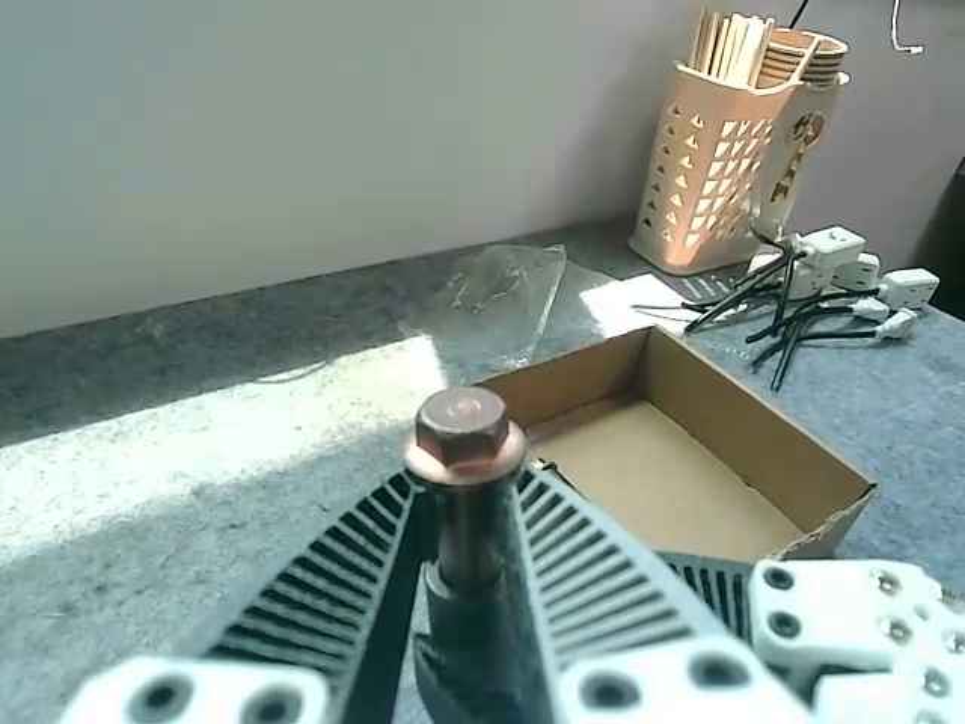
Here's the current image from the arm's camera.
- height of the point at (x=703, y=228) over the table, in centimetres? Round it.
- 4 centimeters
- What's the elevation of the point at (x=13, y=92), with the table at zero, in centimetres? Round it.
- 14 centimeters
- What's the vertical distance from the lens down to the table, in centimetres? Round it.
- 27 centimeters
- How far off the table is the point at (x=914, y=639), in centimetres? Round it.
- 18 centimeters
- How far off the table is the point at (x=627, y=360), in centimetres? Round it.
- 3 centimeters
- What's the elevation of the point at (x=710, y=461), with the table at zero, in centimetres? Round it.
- 0 centimeters
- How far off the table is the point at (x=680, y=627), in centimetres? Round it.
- 20 centimeters
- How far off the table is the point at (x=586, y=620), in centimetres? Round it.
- 20 centimeters
